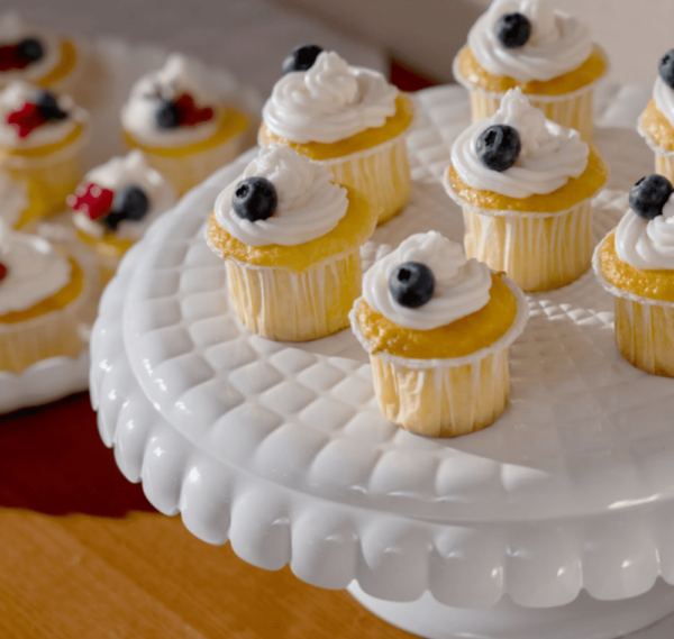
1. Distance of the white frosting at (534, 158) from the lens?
about 0.44 m
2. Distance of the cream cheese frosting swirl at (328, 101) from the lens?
about 0.47 m
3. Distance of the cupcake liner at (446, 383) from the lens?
about 0.41 m
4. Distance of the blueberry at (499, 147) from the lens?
about 0.43 m
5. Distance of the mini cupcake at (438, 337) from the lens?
about 0.40 m
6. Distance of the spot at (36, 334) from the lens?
about 0.62 m
